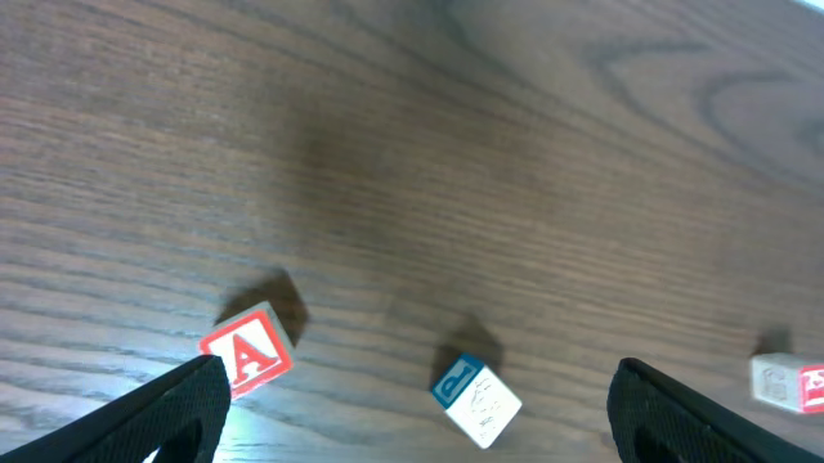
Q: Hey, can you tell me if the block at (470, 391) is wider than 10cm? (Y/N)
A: N
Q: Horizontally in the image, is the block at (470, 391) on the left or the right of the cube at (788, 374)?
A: left
